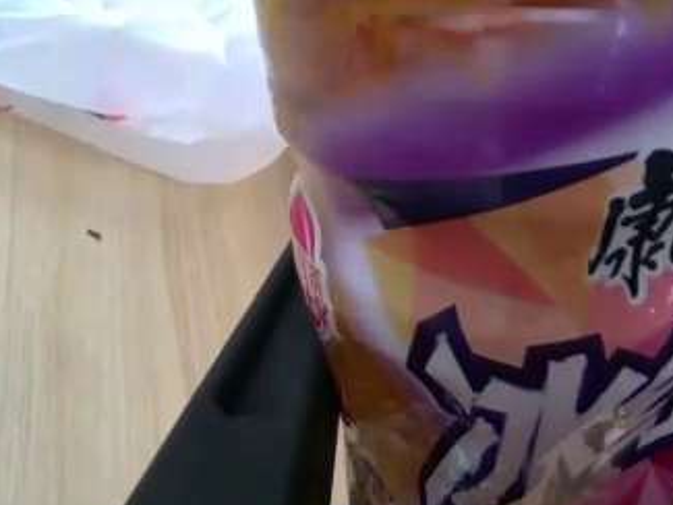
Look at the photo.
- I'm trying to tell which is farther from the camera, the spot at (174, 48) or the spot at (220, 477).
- The spot at (174, 48)
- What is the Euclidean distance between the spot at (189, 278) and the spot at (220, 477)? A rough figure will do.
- 260 millimeters
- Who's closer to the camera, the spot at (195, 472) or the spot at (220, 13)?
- The spot at (195, 472)
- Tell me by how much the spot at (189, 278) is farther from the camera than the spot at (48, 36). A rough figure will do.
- 124 millimeters
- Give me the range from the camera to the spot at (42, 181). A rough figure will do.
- 273 millimeters
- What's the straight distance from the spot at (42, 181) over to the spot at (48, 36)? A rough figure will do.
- 82 millimeters
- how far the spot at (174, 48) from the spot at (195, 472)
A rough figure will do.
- 192 millimeters
